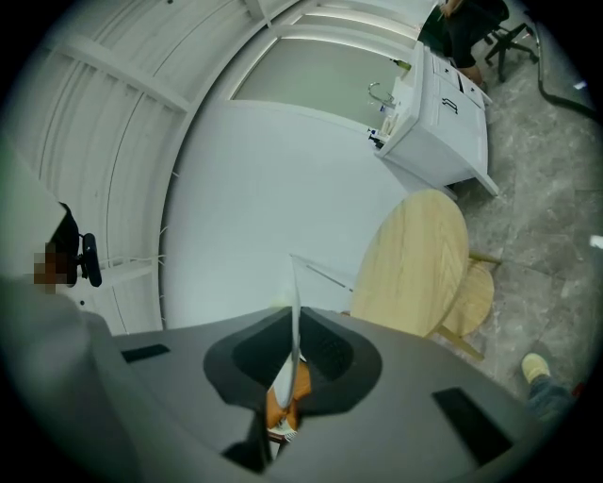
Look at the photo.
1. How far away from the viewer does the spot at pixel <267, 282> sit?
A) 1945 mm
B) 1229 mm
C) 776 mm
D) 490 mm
B
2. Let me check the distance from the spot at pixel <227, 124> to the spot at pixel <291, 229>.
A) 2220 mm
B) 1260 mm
B
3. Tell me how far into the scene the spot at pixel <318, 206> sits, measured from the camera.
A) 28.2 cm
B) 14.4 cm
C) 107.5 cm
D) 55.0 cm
C
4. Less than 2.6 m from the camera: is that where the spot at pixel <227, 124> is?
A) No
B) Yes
B
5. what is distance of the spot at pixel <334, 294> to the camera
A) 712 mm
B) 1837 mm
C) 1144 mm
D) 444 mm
C
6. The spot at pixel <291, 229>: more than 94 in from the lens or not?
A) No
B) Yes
A
